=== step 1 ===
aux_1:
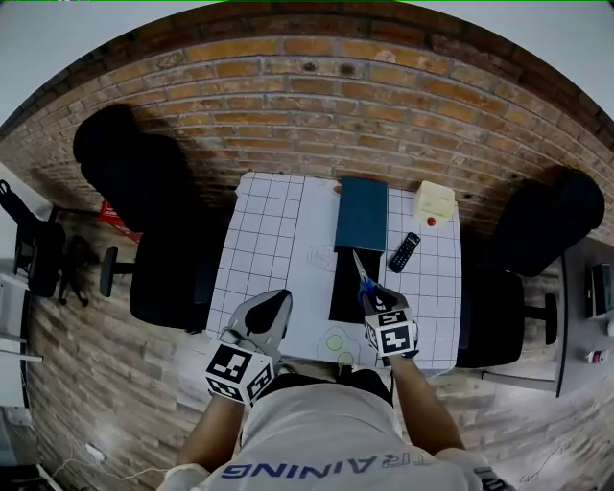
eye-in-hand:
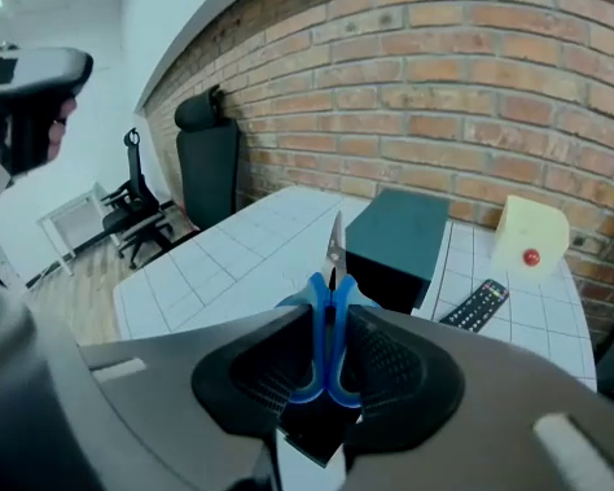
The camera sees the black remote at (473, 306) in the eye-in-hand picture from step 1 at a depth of 8.5 in.
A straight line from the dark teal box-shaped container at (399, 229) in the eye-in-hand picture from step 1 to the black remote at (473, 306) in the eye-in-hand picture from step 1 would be 6.3 in long.
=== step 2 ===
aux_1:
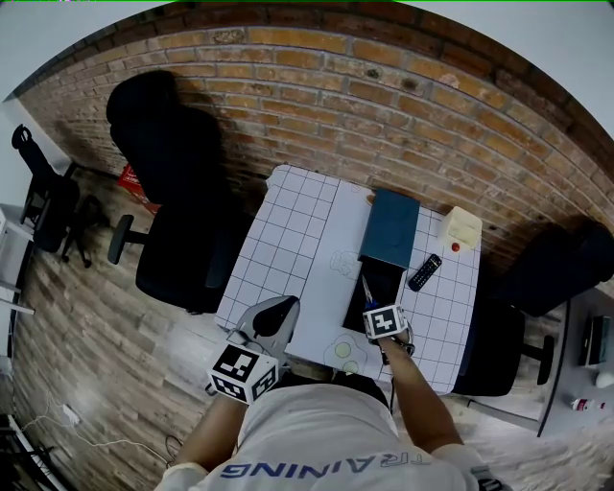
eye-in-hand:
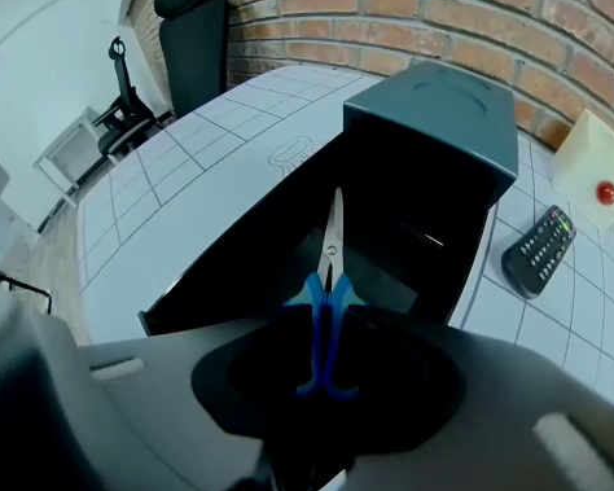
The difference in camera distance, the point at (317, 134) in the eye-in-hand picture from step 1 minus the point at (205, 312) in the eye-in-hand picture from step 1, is 7.4 in.
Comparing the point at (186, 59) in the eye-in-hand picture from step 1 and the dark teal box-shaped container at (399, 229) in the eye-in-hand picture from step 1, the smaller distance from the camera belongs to the dark teal box-shaped container at (399, 229) in the eye-in-hand picture from step 1.
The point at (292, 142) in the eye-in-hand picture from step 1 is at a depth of 22.2 in.
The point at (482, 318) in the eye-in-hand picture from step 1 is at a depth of 7.8 in.
